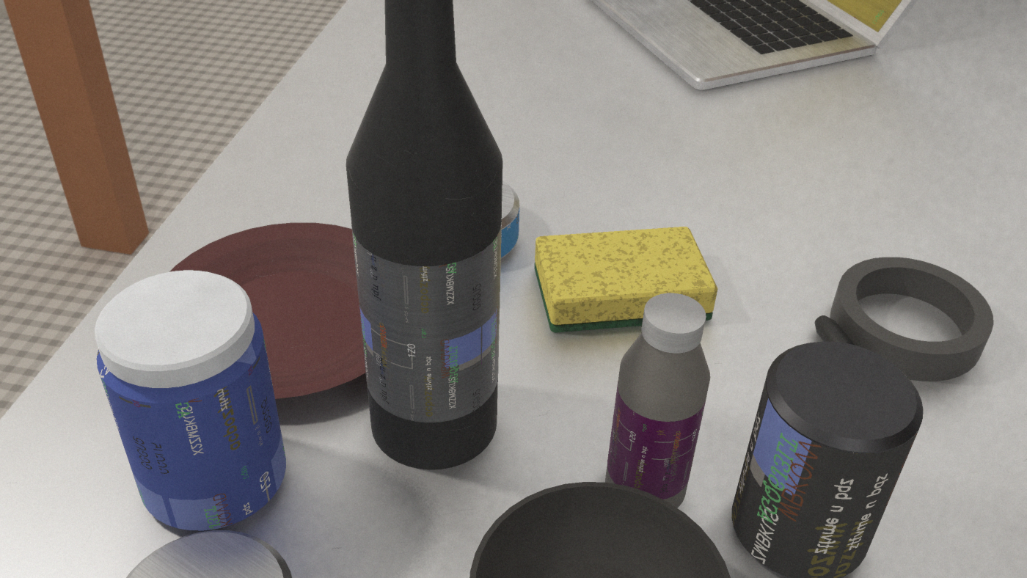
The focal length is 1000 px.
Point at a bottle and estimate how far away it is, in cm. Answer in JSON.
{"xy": [660, 400], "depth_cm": 49.6}
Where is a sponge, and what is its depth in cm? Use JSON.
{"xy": [618, 276], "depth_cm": 67.2}
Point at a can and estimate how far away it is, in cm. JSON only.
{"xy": [824, 458], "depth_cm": 46.2}
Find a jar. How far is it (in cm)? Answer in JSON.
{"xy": [192, 397], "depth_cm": 47.2}
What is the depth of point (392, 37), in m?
0.434
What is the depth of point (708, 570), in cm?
49.6
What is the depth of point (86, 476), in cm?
56.6
